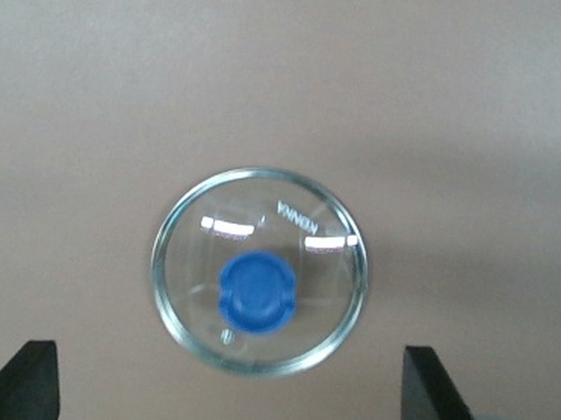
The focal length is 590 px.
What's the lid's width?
Something like 174 millimetres.
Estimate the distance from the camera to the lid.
Approximately 424 millimetres.
